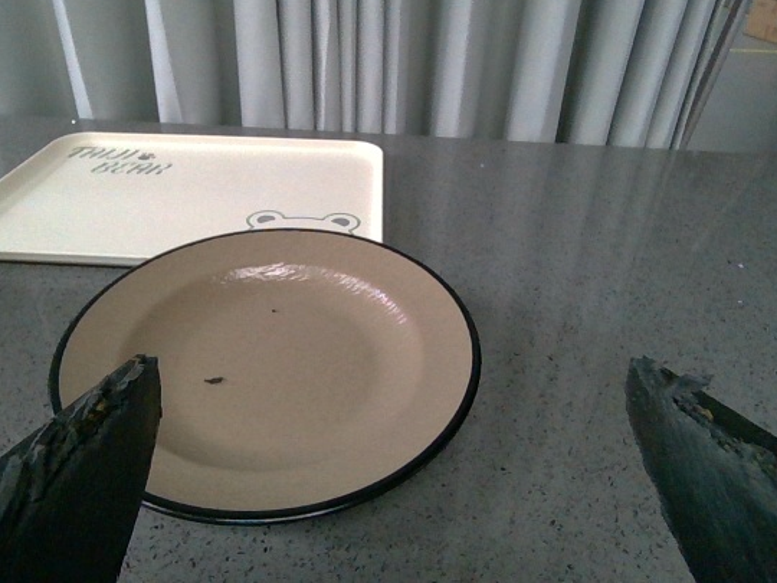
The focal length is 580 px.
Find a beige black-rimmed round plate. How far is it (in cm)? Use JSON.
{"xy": [320, 356], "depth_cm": 34.4}
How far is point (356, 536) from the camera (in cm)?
26.3
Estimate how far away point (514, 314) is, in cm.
40.7
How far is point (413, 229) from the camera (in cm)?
51.3
